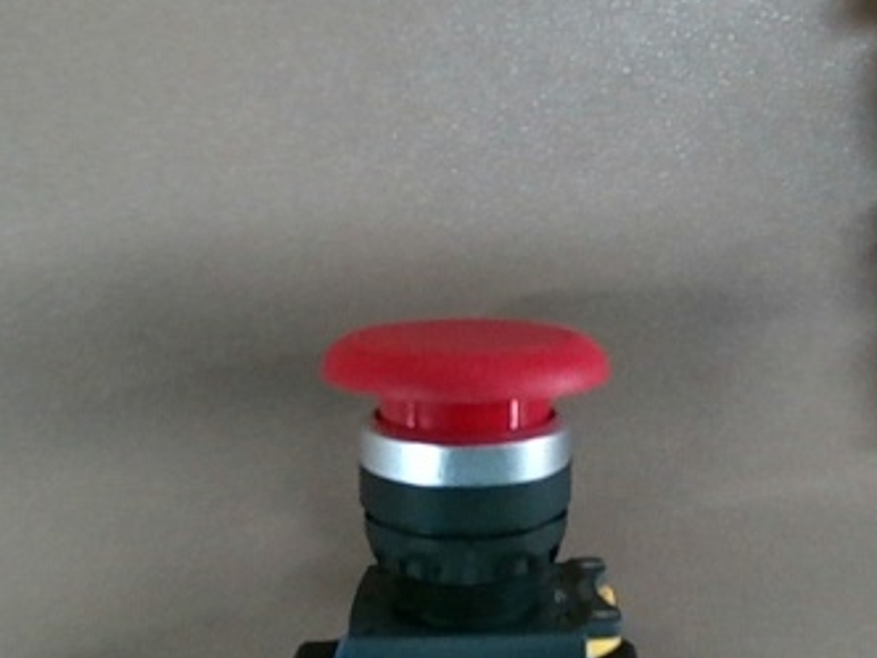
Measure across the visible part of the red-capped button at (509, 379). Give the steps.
True size ~ 3.4 cm
Opposite edges: (340, 388), (606, 375)
Apparent size = sqrt((606 - 340)**2 + (388 - 375)**2) = 266 px
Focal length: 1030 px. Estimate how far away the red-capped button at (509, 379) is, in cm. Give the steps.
Distance from the camera = focal length * true size / apparent size = 1030 * 3.4 / 266 = 13.2 cm
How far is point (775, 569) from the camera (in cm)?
17.7
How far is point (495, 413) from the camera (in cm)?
12.7
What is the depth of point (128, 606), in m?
0.173
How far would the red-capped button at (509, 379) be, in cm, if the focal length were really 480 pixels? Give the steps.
Distance from the camera = focal length * true size / apparent size = 480 * 3.4 / 266 = 6.1 cm
